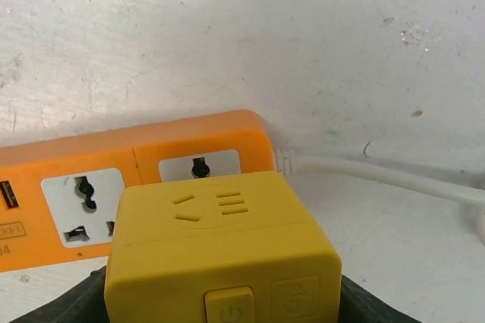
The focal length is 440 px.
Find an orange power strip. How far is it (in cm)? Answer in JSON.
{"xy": [13, 219], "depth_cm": 18.6}
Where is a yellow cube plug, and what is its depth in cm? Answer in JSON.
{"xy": [223, 304], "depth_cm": 10.3}
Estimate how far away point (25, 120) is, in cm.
19.7
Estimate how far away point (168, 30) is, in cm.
18.4
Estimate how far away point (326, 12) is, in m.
0.185
